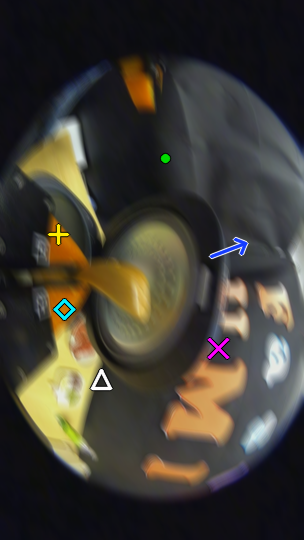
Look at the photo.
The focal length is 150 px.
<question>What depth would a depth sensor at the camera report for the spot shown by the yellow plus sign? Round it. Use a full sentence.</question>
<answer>In this image, the depth of the spot shown by the yellow plus sign is roughly 8 cm.</answer>
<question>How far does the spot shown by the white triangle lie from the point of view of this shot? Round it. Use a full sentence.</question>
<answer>The z-distance from the camera to the spot shown by the white triangle is 52 cm.</answer>
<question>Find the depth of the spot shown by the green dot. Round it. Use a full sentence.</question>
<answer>The camera sees the spot shown by the green dot at a depth of 64 cm.</answer>
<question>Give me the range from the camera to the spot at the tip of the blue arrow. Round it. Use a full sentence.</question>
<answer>By my estimate, the spot at the tip of the blue arrow is 73 cm from the camera.</answer>
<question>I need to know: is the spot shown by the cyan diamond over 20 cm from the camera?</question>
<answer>Nope.</answer>
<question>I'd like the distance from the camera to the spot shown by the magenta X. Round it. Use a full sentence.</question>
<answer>Measured from the camera, the spot shown by the magenta X is 48 cm away.</answer>
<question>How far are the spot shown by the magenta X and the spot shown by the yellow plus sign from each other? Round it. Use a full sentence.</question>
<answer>distance from the spot shown by the magenta X to the spot shown by the yellow plus sign is roughly 64 cm</answer>
